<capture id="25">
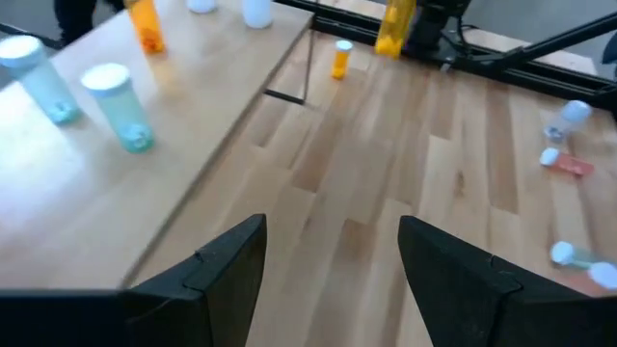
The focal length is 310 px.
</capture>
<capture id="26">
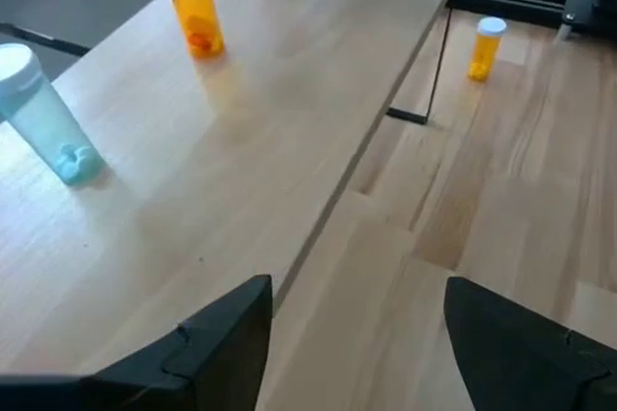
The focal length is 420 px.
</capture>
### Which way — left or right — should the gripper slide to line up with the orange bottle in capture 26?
Left.

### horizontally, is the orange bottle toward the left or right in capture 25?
Left.

